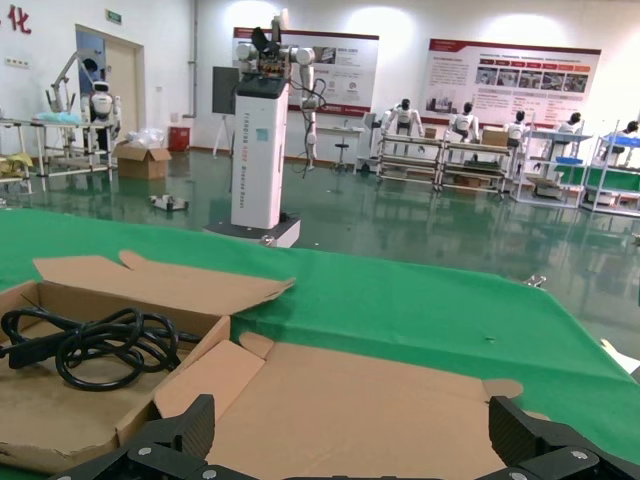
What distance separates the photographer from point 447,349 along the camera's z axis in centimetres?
50.1

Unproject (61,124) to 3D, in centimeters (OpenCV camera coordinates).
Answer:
(-291.9, -132.1, 433.9)

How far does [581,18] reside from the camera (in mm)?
5608

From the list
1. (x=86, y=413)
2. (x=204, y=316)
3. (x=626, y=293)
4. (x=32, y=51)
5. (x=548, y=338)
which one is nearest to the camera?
(x=86, y=413)

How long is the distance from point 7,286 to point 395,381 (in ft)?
1.773

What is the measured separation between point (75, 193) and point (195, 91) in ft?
11.102

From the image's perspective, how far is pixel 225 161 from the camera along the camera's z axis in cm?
658.1

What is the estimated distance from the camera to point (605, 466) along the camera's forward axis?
0.102 m

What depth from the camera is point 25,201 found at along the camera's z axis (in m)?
3.711

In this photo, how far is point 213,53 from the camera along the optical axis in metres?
6.498

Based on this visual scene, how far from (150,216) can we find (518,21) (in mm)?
5806

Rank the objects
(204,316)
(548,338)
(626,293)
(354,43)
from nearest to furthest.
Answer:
(204,316), (548,338), (626,293), (354,43)

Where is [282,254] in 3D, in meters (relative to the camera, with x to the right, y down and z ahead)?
(-0.077, 0.023, 0.763)

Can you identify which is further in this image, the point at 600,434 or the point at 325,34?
the point at 325,34

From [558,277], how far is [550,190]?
310.1 centimetres

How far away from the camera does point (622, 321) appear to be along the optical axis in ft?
8.109

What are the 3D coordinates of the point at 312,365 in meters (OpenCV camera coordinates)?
(-0.011, 0.138, 0.438)

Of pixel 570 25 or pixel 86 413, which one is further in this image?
pixel 570 25

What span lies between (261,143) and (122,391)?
7.633 feet

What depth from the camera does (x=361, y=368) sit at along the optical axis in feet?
1.453

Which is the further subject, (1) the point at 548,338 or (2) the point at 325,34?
(2) the point at 325,34

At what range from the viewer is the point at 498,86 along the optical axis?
5.970 meters

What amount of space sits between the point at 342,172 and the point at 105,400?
20.510 ft
